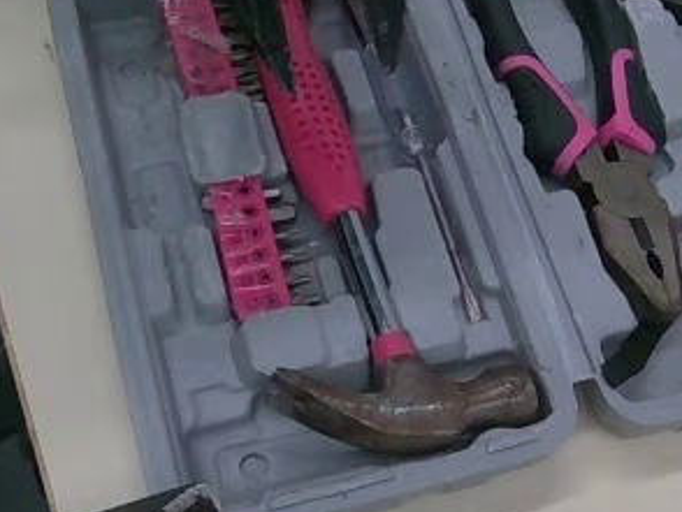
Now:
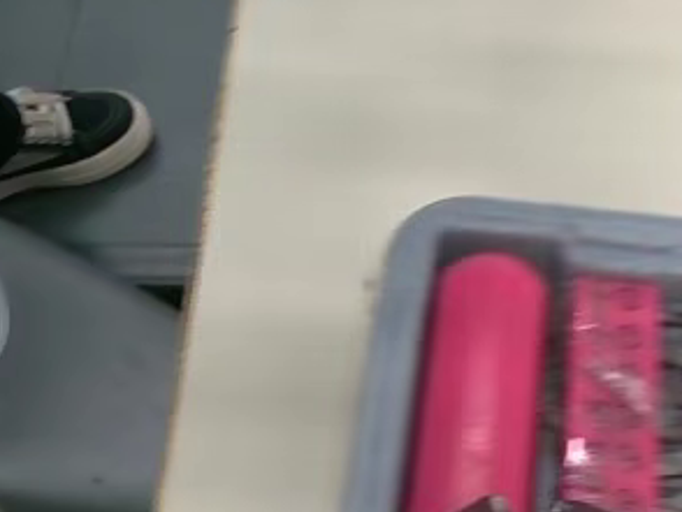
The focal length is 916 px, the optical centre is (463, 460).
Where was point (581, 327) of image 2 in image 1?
[172, 18]
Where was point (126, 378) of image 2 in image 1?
out of view
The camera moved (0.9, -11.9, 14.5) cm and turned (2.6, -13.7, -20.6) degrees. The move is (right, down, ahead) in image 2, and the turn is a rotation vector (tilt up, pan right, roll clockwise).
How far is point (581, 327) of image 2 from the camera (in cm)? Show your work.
Same point in image 1: (172, 18)
Lens distortion: too large to triangulate
Depth ≈ 16.5 cm
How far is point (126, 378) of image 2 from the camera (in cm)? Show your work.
Same point in image 1: out of view, so can't triangulate
Depth ≈ 29.7 cm
